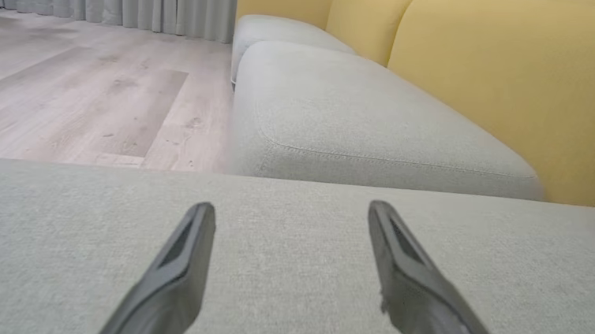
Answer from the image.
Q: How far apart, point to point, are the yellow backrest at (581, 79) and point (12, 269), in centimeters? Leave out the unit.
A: 88.8
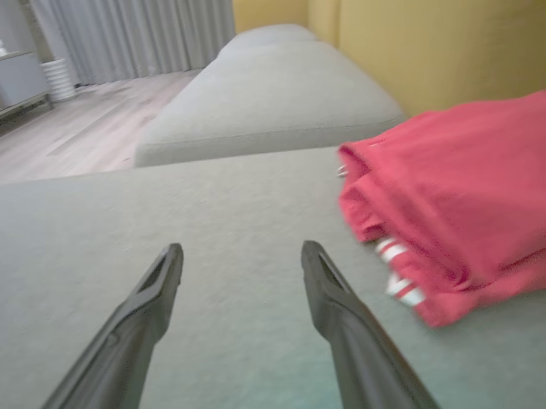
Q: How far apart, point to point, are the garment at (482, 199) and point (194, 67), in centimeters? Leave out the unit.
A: 370.4
